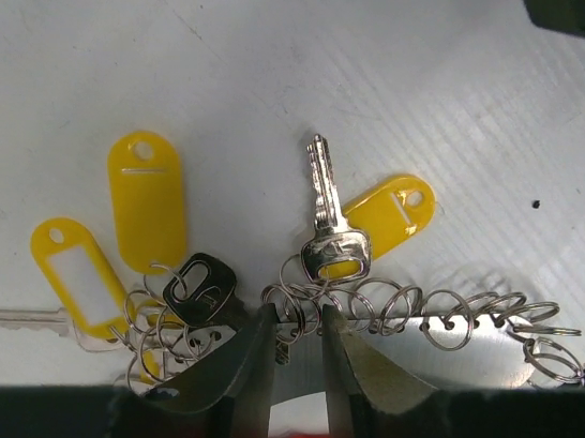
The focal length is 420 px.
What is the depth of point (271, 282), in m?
0.154
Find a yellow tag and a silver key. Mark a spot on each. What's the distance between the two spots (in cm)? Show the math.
Yellow tag: at (144, 165), depth: about 13.2 cm
Silver key: at (336, 243), depth: about 14.0 cm
Difference in the image plane: about 6.6 cm
Depth difference = 14.0 - 13.2 = 0.8 cm
Total distance = sqrt(difference in the image plane^2 + depth difference^2) = sqrt(6.6^2 + 0.8^2) = 6.6 cm
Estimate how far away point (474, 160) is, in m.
0.138
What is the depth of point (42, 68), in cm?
12.3
